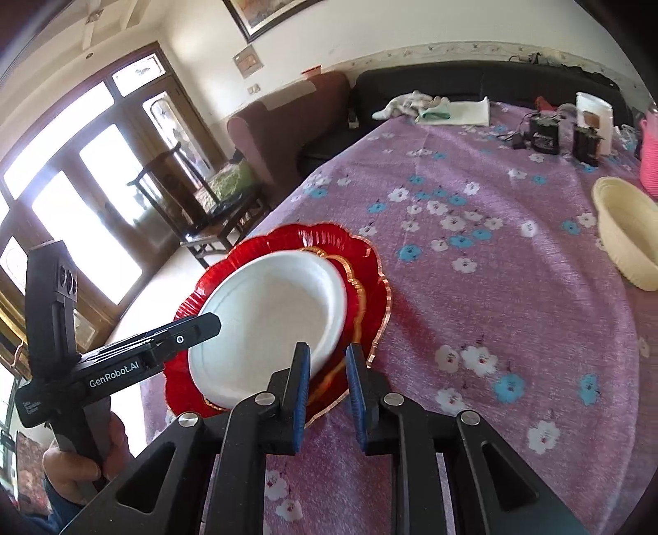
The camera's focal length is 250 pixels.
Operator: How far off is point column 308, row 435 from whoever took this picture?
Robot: Maybe 14.9 cm.
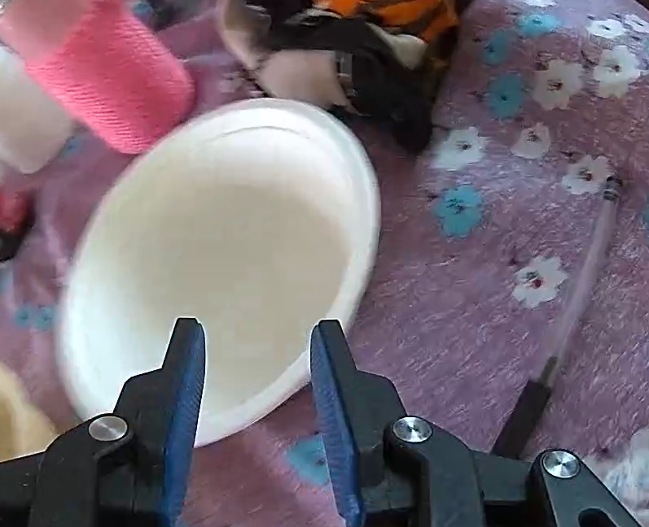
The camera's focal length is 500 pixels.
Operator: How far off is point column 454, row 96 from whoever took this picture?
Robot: Maybe 23.7 cm.
